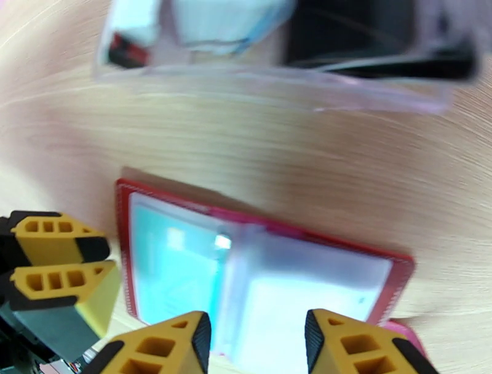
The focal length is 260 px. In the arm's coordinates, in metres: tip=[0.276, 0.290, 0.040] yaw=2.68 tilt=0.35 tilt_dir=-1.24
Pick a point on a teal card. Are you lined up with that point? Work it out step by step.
Teal card: pixel (172, 264)
Going straight down, the gripper lands at: (273, 285)
Gap right in the picture ~ -0.054 m
Gap up in the picture ~ 0.002 m
Picture right, in the arm's axes = (cos(yaw), sin(yaw)) = (cos(2.68), sin(2.68)) = (-0.895, 0.445)
Picture up, in the arm's axes = (-sin(yaw), cos(yaw)) = (-0.445, -0.895)
Move = gap right * picture right + gap up * picture up = -0.054 * (-0.895, 0.445) + 0.002 * (-0.445, -0.895) = (0.047, -0.026) m
Goal = tip + move = (0.276, 0.290) + (0.047, -0.026) = (0.323, 0.264) m
Length of the move = sqrt(0.047**2 + (-0.026)**2) = 0.054 m
Lined up (within 0.02 m)? 0.054 >= 0.02, so no
